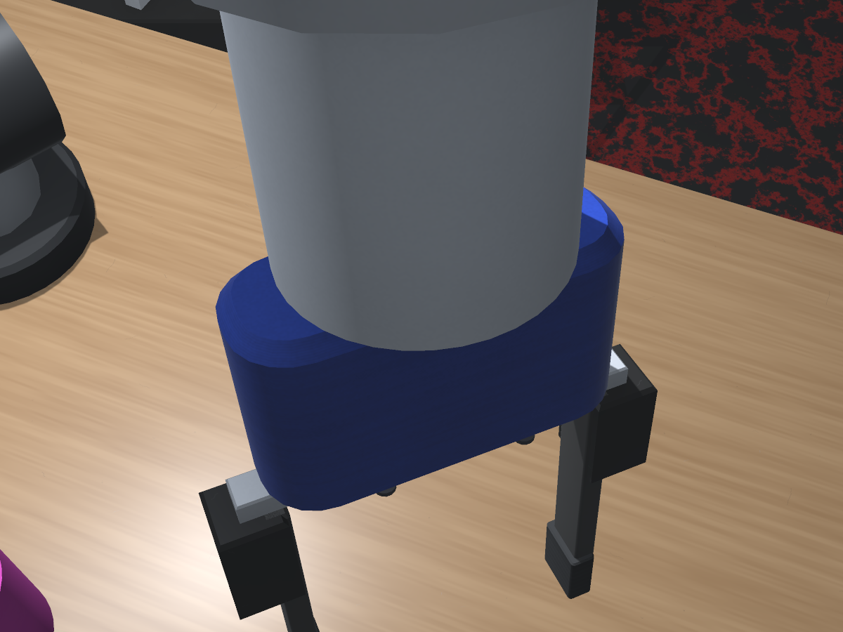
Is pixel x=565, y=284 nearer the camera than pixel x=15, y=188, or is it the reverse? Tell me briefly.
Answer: It looks like pixel x=565, y=284 is nearer.
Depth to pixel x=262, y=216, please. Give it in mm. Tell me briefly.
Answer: Somewhere near 183 mm.
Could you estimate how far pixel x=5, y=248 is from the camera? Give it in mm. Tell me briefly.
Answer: Somewhere near 653 mm.
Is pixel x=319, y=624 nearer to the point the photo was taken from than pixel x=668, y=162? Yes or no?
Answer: Yes.
